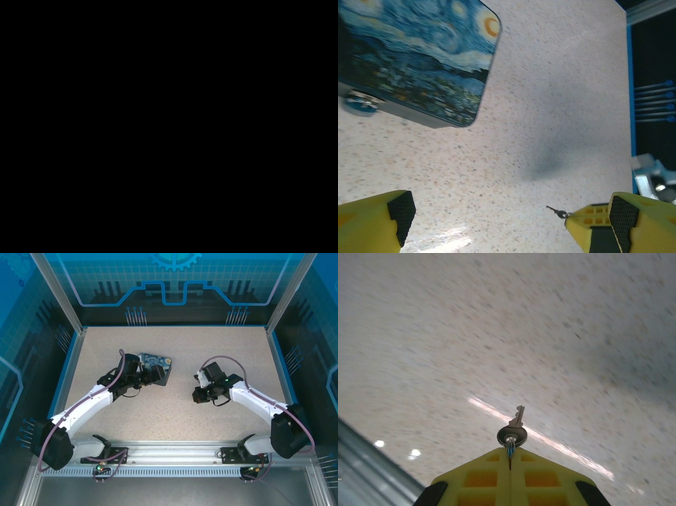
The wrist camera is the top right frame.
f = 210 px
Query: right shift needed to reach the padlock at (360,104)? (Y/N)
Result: N
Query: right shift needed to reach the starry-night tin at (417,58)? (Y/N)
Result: N
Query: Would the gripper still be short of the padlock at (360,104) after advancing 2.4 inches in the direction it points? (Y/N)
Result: Y
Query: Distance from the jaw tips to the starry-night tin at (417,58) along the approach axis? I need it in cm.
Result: 10.3 centimetres in the pointing direction.
